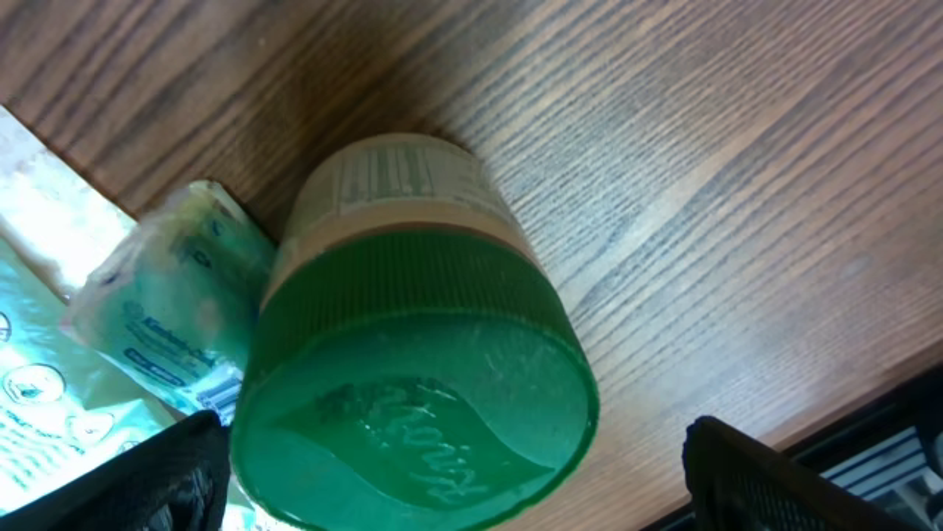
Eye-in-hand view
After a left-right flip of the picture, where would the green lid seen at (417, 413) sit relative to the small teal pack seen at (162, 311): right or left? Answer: left
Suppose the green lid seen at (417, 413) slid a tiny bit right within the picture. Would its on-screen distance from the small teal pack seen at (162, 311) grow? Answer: yes
